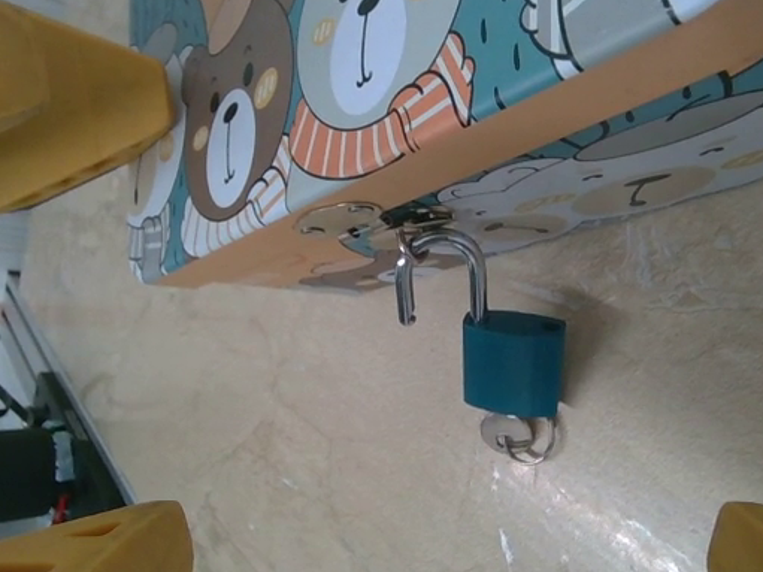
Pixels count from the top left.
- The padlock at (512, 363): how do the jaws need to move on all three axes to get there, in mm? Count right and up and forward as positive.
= 13, 4, 49
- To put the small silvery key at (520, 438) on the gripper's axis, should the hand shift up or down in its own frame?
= down
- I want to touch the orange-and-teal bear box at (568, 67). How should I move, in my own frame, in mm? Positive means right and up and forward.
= 13, 70, 6
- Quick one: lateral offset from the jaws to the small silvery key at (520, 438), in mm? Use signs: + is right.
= 18
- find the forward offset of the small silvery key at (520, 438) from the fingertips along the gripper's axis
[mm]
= 60
